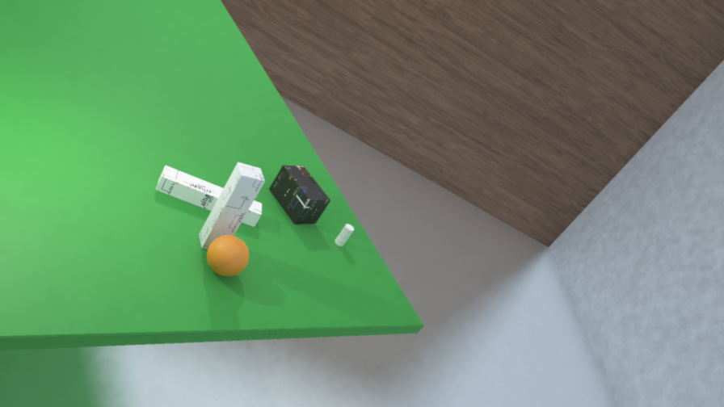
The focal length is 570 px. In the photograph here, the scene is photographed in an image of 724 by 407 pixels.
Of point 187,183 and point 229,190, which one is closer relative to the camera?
point 229,190

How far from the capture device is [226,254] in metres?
1.004

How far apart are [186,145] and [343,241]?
0.423 m

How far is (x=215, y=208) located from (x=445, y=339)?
1.991 m

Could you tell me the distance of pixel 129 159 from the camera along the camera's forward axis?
1.162 meters

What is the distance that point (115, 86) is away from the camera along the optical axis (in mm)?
1349

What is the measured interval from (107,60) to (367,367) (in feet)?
5.029

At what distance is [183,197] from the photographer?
1147mm

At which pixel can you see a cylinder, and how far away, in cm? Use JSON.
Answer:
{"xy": [344, 235], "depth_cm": 131.8}

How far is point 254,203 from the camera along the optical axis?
1.213 m

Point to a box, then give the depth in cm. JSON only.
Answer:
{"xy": [232, 203], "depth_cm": 102.6}

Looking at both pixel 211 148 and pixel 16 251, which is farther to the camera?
pixel 211 148

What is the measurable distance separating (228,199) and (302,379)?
127.7 cm

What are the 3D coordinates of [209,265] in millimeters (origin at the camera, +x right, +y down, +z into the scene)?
(-272, 111, 1023)

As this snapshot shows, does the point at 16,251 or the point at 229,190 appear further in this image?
the point at 229,190

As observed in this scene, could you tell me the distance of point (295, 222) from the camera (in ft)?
4.256

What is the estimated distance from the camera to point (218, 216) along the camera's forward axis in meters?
1.036

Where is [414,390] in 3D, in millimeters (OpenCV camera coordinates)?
(218, 783, 2395)

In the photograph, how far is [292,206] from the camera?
1303 millimetres
